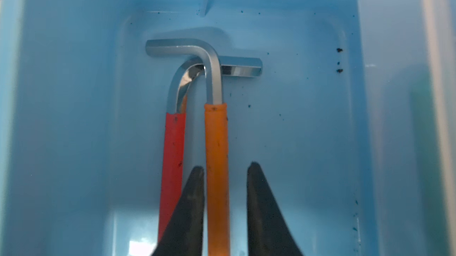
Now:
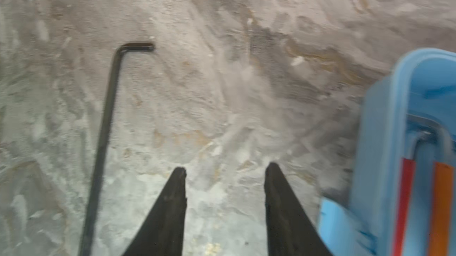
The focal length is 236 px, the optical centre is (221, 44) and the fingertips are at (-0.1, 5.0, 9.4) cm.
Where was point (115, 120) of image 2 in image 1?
out of view
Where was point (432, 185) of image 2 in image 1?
[205, 141]
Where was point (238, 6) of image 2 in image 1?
out of view
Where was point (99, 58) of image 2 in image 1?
out of view
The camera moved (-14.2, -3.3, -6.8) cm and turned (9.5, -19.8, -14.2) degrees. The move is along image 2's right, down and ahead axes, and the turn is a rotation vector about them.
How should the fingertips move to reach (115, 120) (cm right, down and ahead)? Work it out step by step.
In image 1: out of view, so can't triangulate
Depth by eye ≈ 24.7 cm
Right of the camera ≈ -11.1 cm
Down from the camera ≈ 7.4 cm
From the fingertips = (right, down, depth) − fingertips = (-11.1, 7.4, 24.7) − (-0.1, 5.0, 9.4) = (-11.0, 2.4, 15.3) cm
Between the fingers? no
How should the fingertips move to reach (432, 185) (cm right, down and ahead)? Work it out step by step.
In image 1: (205, 141)
Lens distortion: small
With the camera's turn undone = (205, 141) rotated by (-9.5, 19.8, 14.2) degrees = (258, 196)
Parallax in x = 258 − 432 = -174 px
Pixels from centre = 258 − 221 = 37 px
Depth = (focal length × move right − pixels from centre × move ahead) / parallax = (236 × (-14.2) − 37 × (-6.8)) / (-174) = (-3351.2 − (-251.6)) / (-174) = -3099.6 / (-174) = 17.8 cm
Right of the camera ≈ 16.1 cm
Down from the camera ≈ 10.0 cm
From the fingertips = (right, down, depth) − fingertips = (16.1, 10.0, 17.8) − (-0.1, 5.0, 9.4) = (16.2, 5.0, 8.4) cm
Between the fingers? no
